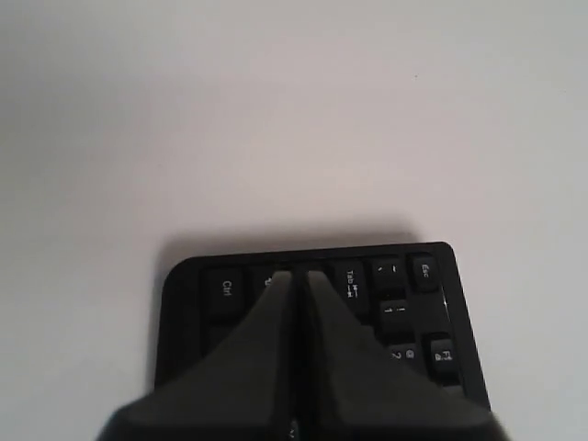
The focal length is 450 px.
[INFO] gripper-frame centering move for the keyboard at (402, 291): right: 50 mm and down: 39 mm
